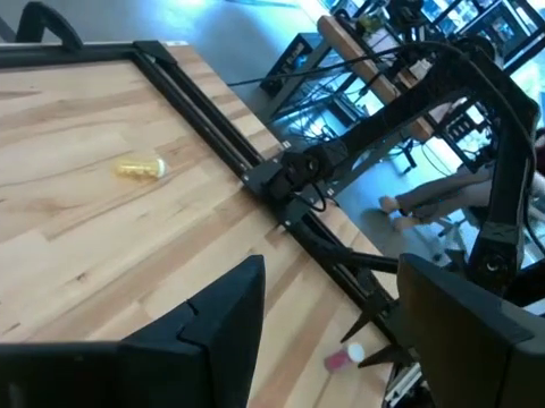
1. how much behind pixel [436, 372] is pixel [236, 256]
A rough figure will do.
about 48 cm
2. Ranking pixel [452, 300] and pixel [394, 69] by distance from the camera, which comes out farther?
pixel [394, 69]
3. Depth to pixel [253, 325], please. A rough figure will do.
about 9 cm
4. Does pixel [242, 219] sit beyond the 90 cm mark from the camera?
no
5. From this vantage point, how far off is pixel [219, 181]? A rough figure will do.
about 64 cm
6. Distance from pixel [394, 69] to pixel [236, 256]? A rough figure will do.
about 150 cm
